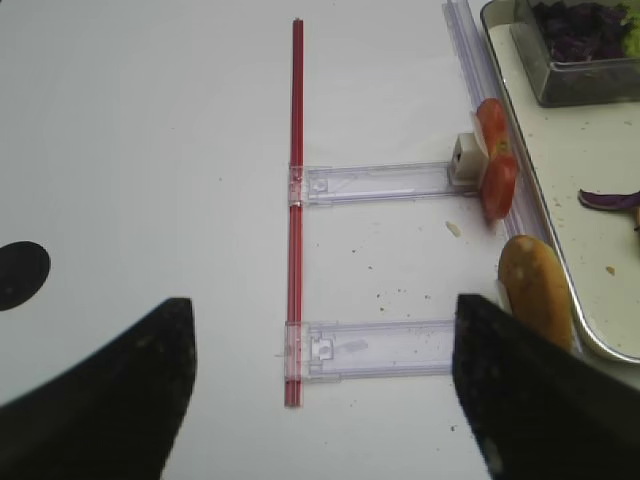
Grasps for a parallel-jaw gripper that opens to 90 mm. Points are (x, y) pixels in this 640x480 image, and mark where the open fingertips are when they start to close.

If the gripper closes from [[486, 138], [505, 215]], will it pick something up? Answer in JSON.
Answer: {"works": false, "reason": "too_narrow"}

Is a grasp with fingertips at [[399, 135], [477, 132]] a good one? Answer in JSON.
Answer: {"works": false, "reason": "finger_hits_object"}

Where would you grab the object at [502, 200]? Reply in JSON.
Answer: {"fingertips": [[453, 187], [527, 139]]}

